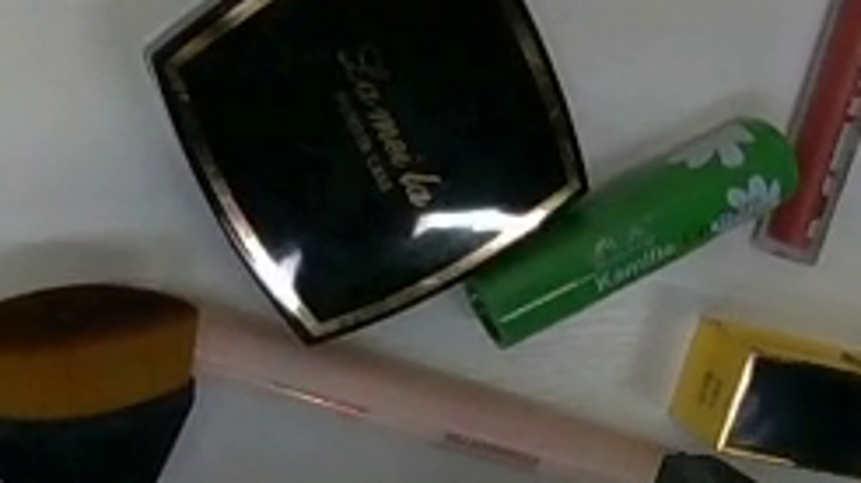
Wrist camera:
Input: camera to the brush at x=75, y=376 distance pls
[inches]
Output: around 9.5in
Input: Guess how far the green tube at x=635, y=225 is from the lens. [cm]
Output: around 26.3cm
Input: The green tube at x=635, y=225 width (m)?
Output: around 0.019m
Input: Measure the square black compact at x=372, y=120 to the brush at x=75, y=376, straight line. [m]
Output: around 0.069m
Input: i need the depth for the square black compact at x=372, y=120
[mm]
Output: around 243mm
